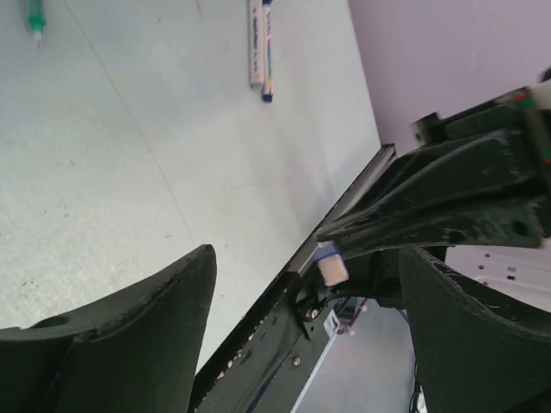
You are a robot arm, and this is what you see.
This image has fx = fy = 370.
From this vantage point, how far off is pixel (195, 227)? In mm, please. Somewhere near 321 mm.
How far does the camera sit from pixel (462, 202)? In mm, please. I'd estimate 167 mm.
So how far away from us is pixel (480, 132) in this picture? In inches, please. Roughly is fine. Its depth is about 6 in.
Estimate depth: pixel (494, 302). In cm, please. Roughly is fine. 8 cm or so.
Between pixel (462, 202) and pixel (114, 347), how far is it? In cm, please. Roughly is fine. Approximately 15 cm.
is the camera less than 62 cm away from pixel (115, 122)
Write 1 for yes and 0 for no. 1
